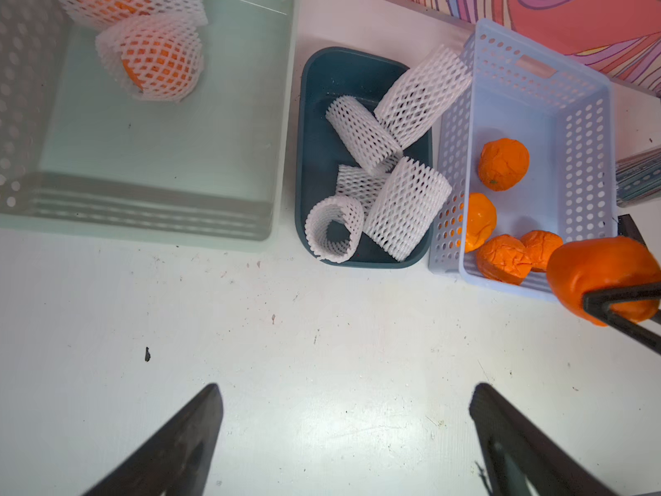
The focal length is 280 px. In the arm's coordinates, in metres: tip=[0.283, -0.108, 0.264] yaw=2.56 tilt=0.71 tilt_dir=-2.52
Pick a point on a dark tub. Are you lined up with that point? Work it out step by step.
Dark tub: pixel (327, 72)
Spot straight below the gripper: (285, 328)
Offset right in the image ≈ 0.037 m
Offset up in the image ≈ 0.293 m
Image right, in the arm's axes = (cos(yaw), sin(yaw)) = (cos(2.56), sin(2.56)) = (-0.836, 0.549)
Image up, in the arm's axes = (-sin(yaw), cos(yaw)) = (-0.549, -0.836)
Move = offset right × image right + offset up × image up = 0.037 × (-0.836, 0.549) + 0.293 × (-0.549, -0.836) = (-0.192, -0.225) m
Goal = tip + move = (0.283, -0.108) + (-0.192, -0.225) = (0.091, -0.333) m
Distance to move = √((-0.192)² + (-0.225)²) = 0.296 m
Lined up (within 0.02 m)? 0.296 ≥ 0.02, so no
